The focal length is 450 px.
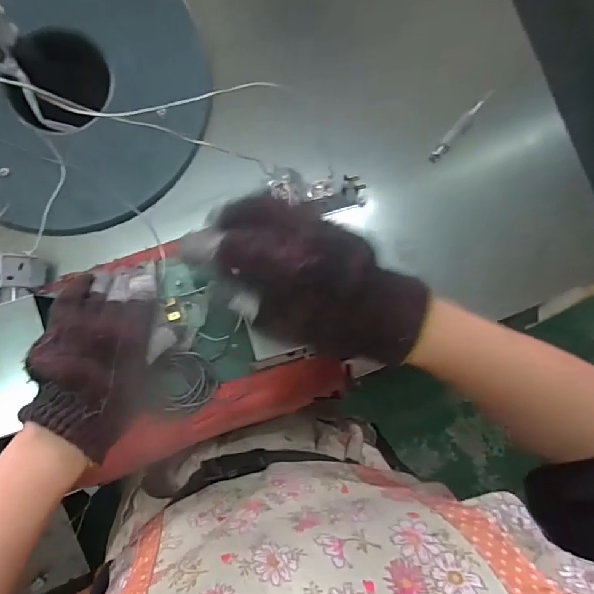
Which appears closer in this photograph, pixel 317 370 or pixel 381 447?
pixel 317 370

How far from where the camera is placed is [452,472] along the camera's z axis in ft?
4.853

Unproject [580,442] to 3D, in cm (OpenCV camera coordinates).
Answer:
(18.7, 10.1, 34.7)

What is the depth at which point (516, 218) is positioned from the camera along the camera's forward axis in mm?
548

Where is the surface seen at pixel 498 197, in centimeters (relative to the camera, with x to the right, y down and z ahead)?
(20.8, -10.5, 54.7)

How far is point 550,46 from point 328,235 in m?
0.924

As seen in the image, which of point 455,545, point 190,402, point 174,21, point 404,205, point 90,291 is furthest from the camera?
point 404,205

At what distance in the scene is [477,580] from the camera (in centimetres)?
22.0

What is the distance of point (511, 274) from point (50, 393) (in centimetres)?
49.0

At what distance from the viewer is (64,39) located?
44.8cm

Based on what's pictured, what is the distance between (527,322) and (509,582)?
0.703 metres

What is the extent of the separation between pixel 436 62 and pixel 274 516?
51.8 cm

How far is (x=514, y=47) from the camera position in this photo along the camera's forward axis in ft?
1.756

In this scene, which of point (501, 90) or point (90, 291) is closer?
point (90, 291)

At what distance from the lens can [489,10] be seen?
53.5 centimetres

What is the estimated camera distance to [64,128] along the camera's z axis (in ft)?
1.497

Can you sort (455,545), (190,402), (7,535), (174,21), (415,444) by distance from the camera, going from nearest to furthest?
(455,545) → (7,535) → (190,402) → (174,21) → (415,444)

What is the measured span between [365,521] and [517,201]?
414 mm

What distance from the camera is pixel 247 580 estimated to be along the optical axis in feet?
0.730

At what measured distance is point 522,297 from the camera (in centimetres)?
55.2

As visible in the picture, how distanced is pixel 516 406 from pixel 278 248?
220 mm

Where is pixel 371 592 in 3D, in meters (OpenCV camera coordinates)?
(0.033, 0.141, 0.219)

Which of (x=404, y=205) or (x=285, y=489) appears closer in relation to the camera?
(x=285, y=489)
